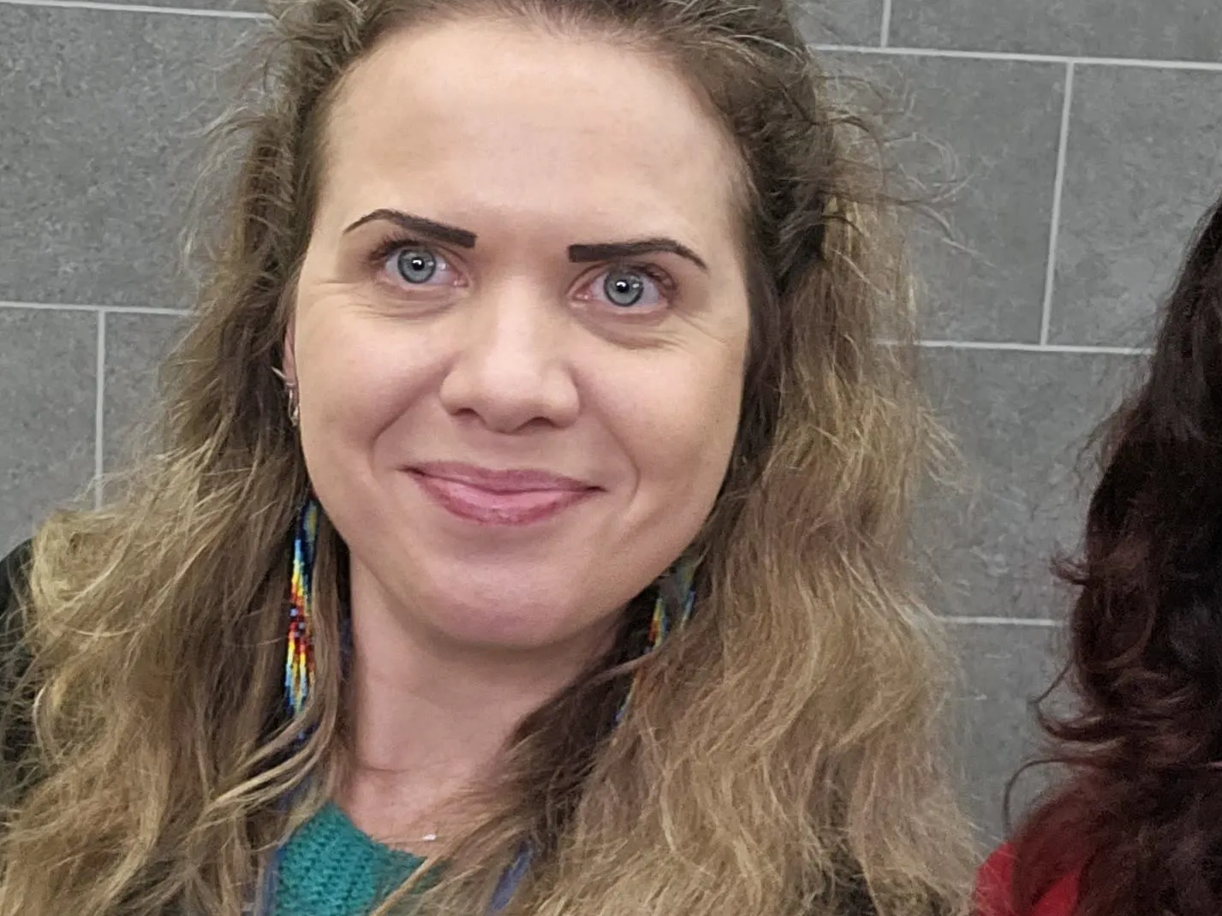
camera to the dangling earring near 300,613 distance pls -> Roughly 80.3 cm.
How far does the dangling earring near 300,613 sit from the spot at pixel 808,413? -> Roughly 16.0 cm.
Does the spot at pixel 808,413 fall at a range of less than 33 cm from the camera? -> No.
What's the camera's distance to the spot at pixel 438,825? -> Roughly 75.7 cm.
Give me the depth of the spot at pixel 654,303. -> Roughly 72.5 cm.
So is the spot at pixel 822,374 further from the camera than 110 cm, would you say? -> No.
